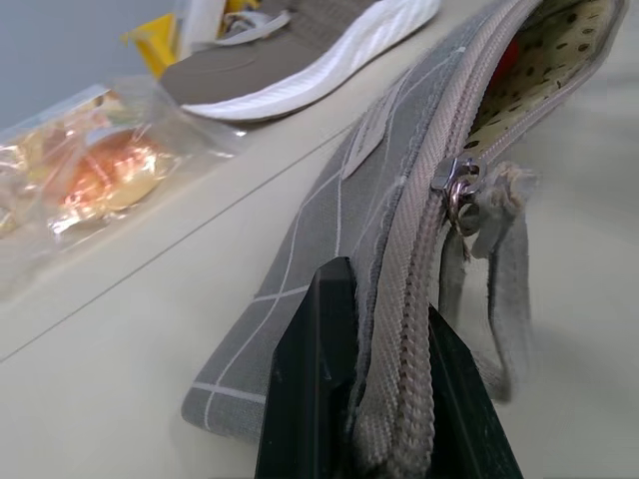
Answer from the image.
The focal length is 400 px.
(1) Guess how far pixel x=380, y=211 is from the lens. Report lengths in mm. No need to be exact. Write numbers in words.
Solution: Seventy-six millimetres.
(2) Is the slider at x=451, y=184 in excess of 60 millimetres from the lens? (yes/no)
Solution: Yes.
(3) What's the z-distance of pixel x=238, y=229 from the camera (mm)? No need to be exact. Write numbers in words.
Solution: Two hundred twenty-eight millimetres.
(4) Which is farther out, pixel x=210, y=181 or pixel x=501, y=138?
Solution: Pixel x=210, y=181.
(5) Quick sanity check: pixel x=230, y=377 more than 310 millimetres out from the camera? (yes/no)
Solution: No.
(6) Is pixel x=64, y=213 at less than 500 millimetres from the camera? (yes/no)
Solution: Yes.
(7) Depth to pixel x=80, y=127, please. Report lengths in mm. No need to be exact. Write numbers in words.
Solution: Three hundred thirteen millimetres.
